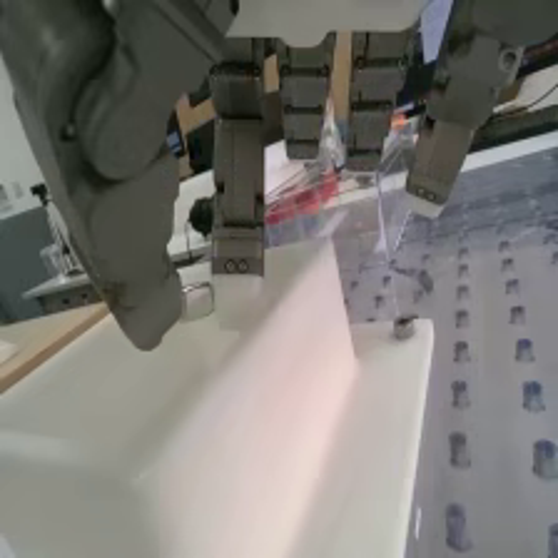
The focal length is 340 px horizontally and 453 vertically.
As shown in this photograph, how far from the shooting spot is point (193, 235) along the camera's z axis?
114.1 centimetres

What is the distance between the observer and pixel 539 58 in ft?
2.655

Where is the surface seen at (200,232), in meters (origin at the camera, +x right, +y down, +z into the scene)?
(-0.244, -0.101, 1.016)

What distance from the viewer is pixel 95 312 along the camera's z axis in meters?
0.604

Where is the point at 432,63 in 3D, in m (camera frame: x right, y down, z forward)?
(0.415, -0.449, 0.940)

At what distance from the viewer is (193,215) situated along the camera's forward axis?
1016 mm

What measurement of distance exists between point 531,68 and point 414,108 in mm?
276

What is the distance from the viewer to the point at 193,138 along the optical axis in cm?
137.8

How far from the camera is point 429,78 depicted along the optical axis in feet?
3.116

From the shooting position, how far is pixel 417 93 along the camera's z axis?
38.44 inches

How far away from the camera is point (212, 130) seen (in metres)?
1.284
